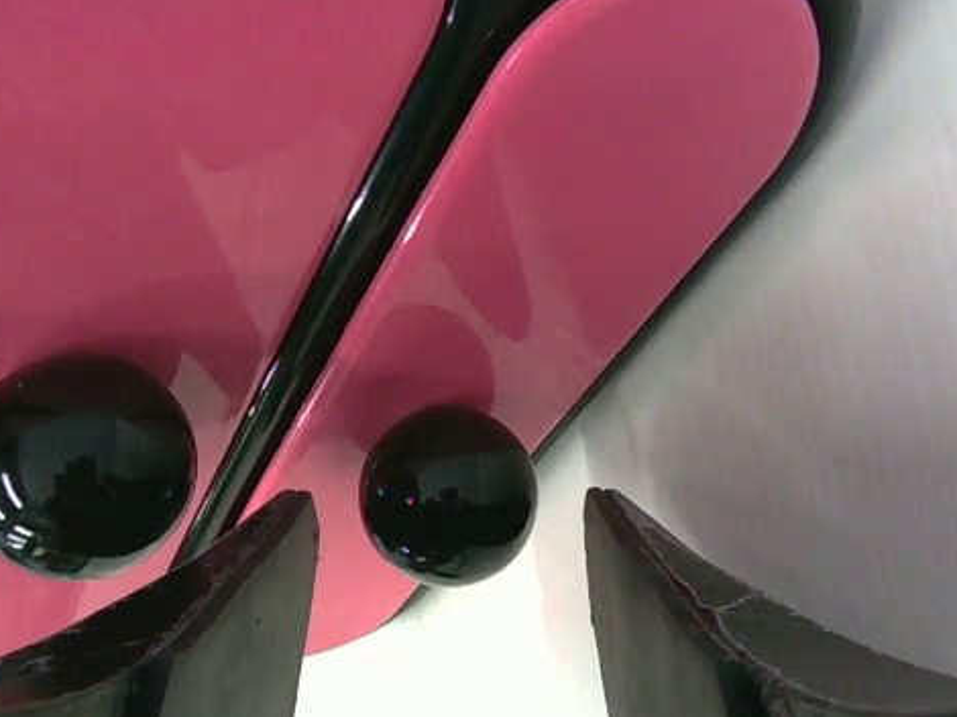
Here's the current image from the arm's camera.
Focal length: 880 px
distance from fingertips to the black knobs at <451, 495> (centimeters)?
0.9 cm
